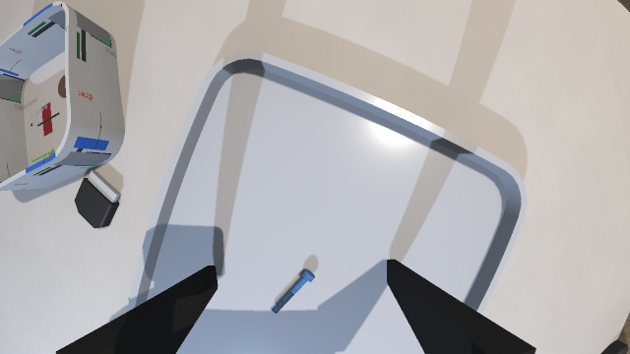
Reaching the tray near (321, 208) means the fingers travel 12 mm to the right, 38 mm up and 5 mm forward.
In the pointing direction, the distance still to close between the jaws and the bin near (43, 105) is 6 mm.
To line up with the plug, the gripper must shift left.
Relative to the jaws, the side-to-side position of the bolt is 3 mm to the left.
